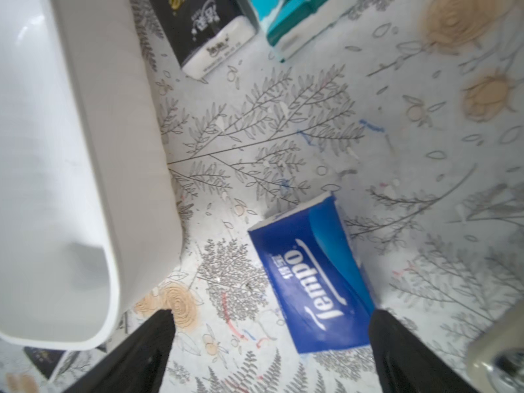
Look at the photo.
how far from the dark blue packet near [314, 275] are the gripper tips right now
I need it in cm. Roughly 3.1 cm.
